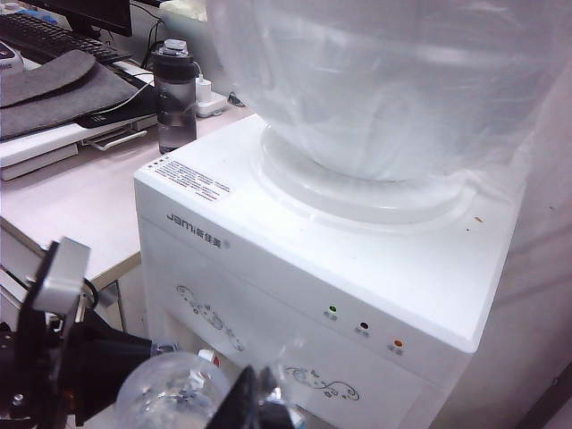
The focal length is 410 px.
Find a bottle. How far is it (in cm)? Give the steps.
Pixel: (175, 73)
Endpoints: (158, 97), (195, 94)
Size in pixels = sqrt((195 - 158)^2 + (97 - 94)^2) = 37 px
Real size: about 6.3 cm
Depth = focal length * real size / size in pixels = 410 * 6.3 / 37 = 69.8 cm
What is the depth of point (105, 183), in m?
0.673
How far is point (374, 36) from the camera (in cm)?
21.9
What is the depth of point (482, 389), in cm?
62.2
